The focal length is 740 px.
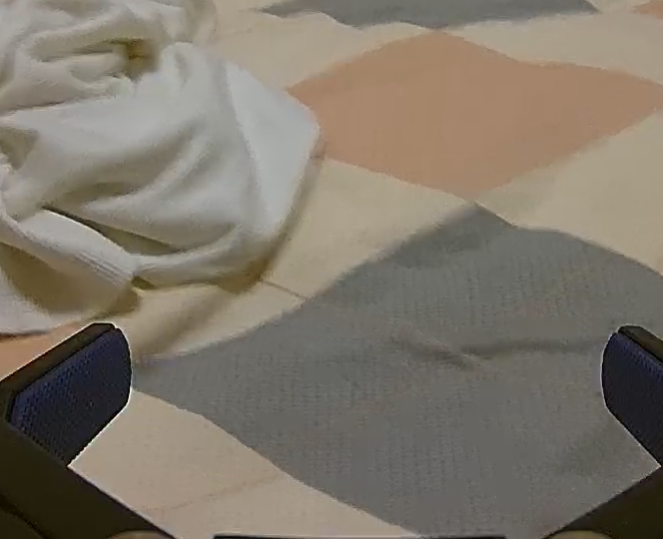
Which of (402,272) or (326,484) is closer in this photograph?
(326,484)

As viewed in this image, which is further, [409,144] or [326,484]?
[409,144]

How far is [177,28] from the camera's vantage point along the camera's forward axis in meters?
0.341

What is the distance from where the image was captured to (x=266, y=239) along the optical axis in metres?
0.263

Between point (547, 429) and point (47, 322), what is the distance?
0.165 metres

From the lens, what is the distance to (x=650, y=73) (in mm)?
348

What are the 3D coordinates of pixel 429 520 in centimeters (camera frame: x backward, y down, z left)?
(-19.6, 7.0, -2.6)

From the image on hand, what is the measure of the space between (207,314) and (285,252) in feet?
0.125

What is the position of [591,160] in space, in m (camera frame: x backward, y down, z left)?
(-0.285, -0.043, -0.105)

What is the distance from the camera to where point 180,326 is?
249mm

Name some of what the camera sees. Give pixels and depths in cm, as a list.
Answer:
- bedspread [568, 108]: 31.5 cm

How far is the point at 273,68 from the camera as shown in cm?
35.1

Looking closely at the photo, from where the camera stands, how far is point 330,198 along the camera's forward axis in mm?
282

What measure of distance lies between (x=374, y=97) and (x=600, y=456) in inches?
7.53

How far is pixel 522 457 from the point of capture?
20.9 cm

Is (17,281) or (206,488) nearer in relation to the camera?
(206,488)

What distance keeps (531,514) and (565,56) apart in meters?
0.253

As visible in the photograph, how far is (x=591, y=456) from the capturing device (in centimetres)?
20.7
